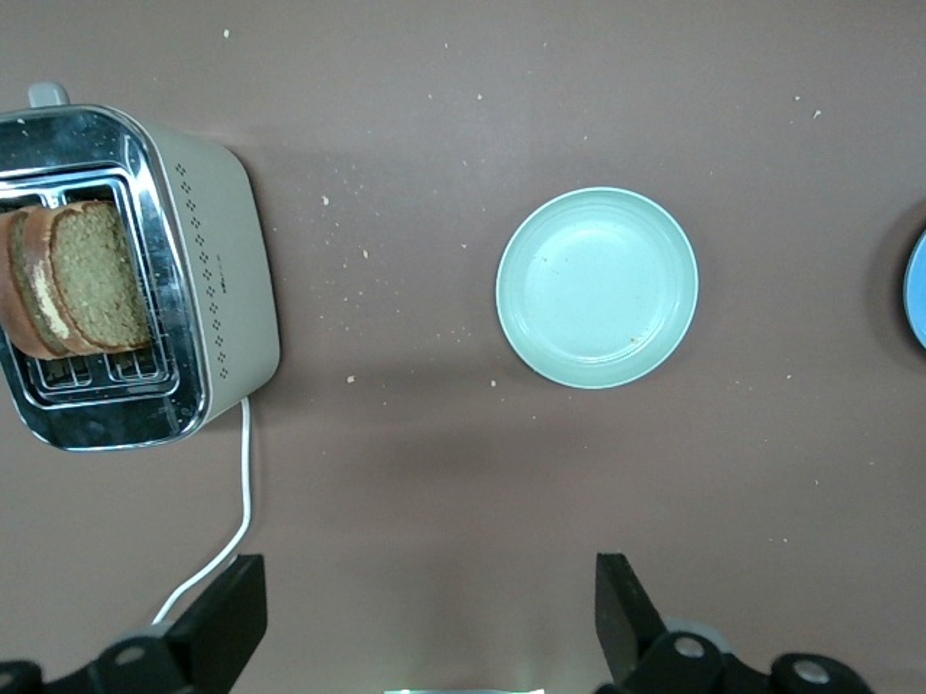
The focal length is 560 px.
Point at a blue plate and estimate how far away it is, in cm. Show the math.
Location: (596, 288)
Endpoints: (597, 188), (597, 388)
Apparent span = 388 − 188 = 200 px
True span ≈ 19.8 cm
Depth = focal length × true span / apparent span = 560 × 19.8 / 200 = 55.4 cm
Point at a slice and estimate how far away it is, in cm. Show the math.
Location: (75, 246)
Endpoints: (63, 207), (102, 352)
Apparent span = √((102 − 63)² + (352 − 207)²) = 150 px
True span ≈ 9.9 cm
Depth = focal length × true span / apparent span = 560 × 9.9 / 150 = 37.0 cm
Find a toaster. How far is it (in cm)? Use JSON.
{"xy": [178, 188], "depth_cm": 40.7}
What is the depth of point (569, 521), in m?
0.63
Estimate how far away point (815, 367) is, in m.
0.59
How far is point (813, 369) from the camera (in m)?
0.59
